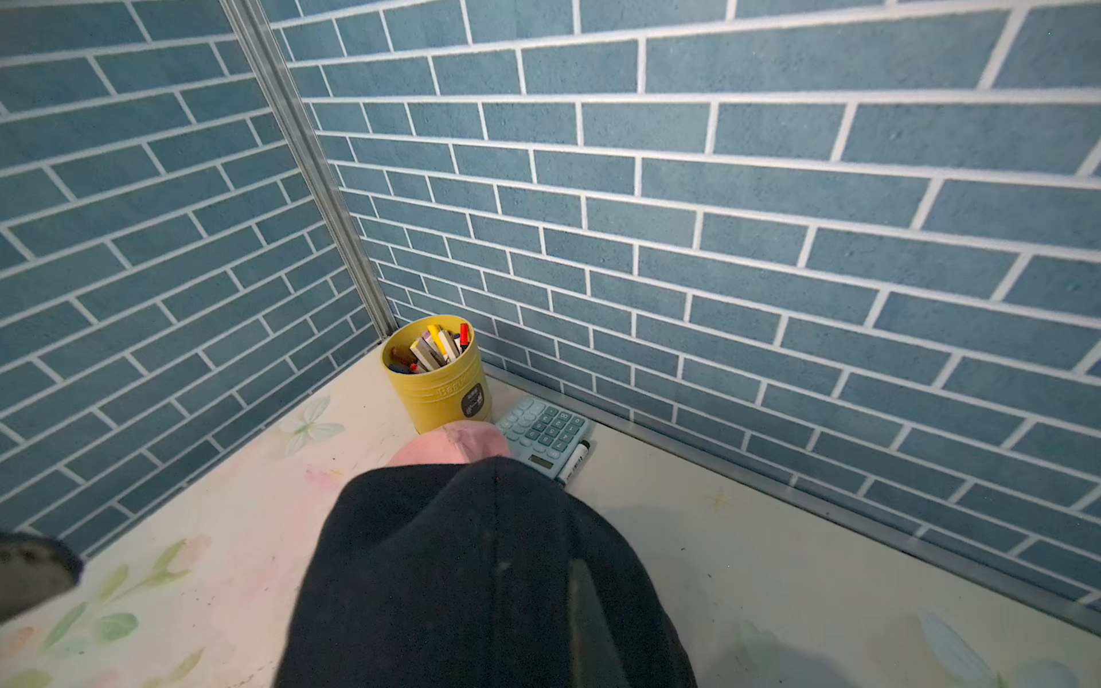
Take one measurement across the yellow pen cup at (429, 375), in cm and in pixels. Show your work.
Actual size ≈ 10.8 cm
Endpoints: (393, 385), (482, 363)
Size in pixels = √((482 - 393)² + (385 - 363)²) = 92 px
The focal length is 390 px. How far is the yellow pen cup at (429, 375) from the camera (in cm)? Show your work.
Distance = focal length · actual size / size in pixels = 390 · 10.8 / 92 = 45.8 cm
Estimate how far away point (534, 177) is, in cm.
43.8
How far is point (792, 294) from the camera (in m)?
0.359
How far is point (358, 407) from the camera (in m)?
0.653
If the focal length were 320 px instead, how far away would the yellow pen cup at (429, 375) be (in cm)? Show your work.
Distance = focal length · actual size / size in pixels = 320 · 10.8 / 92 = 37.6 cm
